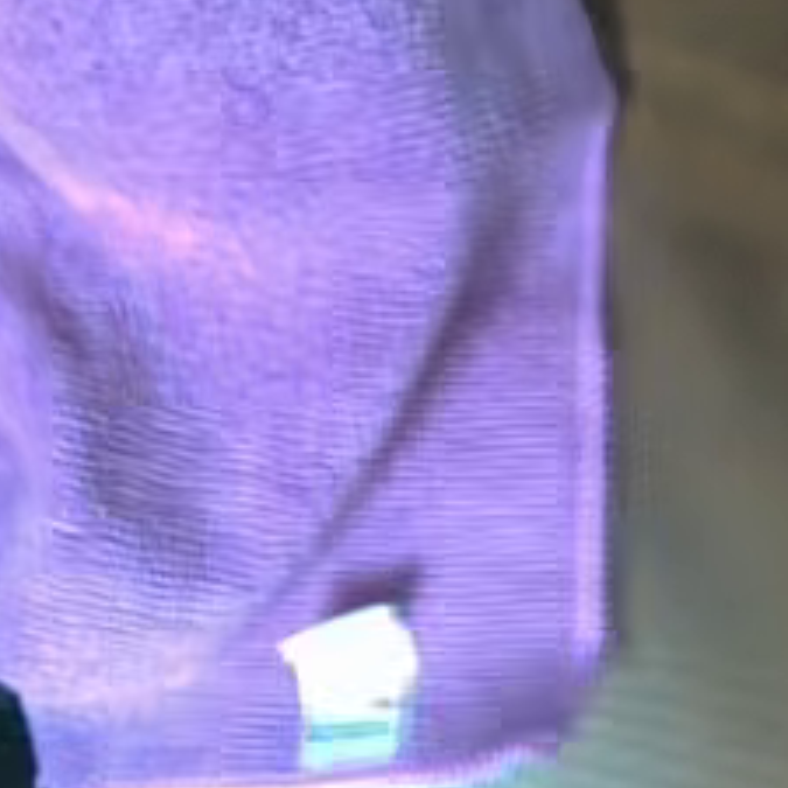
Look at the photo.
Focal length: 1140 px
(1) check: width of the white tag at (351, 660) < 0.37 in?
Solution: No.
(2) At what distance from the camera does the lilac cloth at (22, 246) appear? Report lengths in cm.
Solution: Close to 20.5 cm.
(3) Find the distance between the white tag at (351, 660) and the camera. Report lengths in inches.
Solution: Depth: 8.7 in.
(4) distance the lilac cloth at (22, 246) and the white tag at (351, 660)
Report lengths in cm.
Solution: approx 9.8 cm
